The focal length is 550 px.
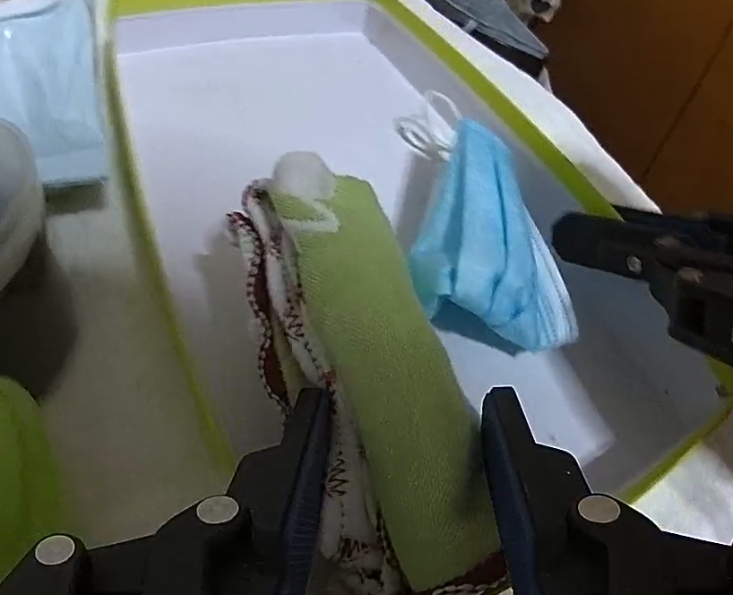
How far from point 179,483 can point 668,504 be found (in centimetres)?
15.0

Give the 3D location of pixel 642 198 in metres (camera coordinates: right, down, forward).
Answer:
(0.143, -0.050, 0.259)

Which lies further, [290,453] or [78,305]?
[78,305]

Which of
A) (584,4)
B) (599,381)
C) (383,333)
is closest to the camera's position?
(383,333)

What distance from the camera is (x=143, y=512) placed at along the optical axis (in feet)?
0.419

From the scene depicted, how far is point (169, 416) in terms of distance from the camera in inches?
5.74

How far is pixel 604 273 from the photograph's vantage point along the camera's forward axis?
0.191 m

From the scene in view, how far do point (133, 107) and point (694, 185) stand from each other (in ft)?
2.980

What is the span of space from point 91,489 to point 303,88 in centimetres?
19.8

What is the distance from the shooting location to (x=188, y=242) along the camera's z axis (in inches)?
7.13

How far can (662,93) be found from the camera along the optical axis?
0.818 m

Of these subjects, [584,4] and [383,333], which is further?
[584,4]

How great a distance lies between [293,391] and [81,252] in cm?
10.2

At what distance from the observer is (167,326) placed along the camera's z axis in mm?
162

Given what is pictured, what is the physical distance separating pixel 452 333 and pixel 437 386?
67 millimetres

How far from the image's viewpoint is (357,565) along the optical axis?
10.1 cm

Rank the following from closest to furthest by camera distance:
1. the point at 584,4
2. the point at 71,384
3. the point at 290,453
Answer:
the point at 290,453
the point at 71,384
the point at 584,4

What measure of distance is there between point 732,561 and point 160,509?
127 millimetres

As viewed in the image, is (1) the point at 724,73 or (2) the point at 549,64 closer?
(1) the point at 724,73

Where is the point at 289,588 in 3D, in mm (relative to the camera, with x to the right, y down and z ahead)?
(-12, 42, 72)

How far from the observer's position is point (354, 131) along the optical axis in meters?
0.237

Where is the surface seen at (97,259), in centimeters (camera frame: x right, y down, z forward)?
(-9.1, -1.2, 17.1)

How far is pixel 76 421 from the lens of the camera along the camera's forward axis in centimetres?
13.8
